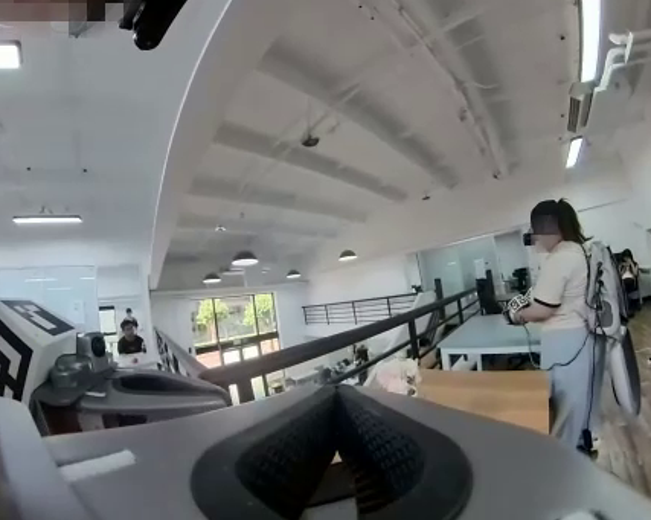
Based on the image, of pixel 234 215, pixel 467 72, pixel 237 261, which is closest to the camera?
pixel 467 72

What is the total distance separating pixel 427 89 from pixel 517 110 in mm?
1600

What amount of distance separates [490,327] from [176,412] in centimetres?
230.1

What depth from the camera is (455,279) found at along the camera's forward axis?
629.8 centimetres

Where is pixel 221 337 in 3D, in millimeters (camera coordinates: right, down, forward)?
(-3293, 2430, 6790)

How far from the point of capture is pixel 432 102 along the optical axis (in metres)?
2.746

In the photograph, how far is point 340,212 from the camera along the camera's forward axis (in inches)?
254.57

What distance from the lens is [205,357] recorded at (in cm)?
657.4

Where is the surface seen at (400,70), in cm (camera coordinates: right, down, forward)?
(85.6, -226.1, 224.2)

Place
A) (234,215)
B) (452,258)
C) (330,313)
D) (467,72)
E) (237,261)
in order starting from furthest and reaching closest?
(330,313) → (452,258) → (234,215) → (237,261) → (467,72)

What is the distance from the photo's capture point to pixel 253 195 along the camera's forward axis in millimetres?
4956

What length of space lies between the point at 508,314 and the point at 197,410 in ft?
4.812

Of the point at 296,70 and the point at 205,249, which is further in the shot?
the point at 205,249

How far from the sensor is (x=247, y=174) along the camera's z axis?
14.112 ft

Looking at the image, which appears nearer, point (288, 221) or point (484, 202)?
point (484, 202)

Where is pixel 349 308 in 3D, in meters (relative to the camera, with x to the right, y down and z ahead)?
(0.766, 1.544, 7.163)

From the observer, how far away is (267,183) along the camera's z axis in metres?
4.788

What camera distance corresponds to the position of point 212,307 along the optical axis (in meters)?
6.904

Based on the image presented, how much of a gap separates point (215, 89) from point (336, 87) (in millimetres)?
2273

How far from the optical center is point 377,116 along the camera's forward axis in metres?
3.094

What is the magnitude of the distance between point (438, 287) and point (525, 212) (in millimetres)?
2886

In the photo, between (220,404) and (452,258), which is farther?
(452,258)

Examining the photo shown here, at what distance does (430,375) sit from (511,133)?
4.468m
